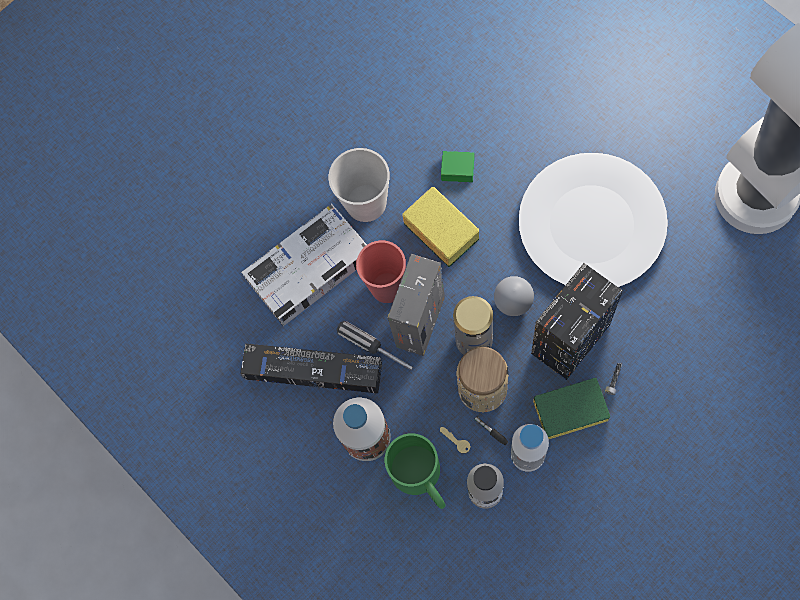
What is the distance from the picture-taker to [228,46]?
5.954ft

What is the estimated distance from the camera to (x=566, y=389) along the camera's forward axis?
1.586 meters

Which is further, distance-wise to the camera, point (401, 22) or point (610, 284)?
point (401, 22)

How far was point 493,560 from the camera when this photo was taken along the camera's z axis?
61.03 inches

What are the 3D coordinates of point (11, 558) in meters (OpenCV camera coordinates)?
(-0.752, 0.501, 2.218)

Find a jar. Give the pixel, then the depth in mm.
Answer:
(482, 379), 1508 mm

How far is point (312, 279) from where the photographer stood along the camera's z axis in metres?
1.647

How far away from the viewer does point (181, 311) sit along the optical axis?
168.9 centimetres

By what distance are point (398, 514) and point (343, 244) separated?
15.47 inches

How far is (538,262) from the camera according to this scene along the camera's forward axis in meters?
1.652

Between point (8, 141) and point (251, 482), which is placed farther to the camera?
point (8, 141)

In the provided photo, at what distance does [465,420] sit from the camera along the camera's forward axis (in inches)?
63.38

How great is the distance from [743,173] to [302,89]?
0.677 m

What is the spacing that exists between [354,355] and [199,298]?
25.9 centimetres

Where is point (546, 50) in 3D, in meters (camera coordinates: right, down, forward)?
(0.227, -0.386, 1.772)

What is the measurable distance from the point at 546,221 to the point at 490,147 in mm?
147

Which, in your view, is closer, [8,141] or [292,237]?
[292,237]

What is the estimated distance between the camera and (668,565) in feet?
5.025

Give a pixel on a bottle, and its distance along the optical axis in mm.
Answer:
(485, 485), 1454 mm
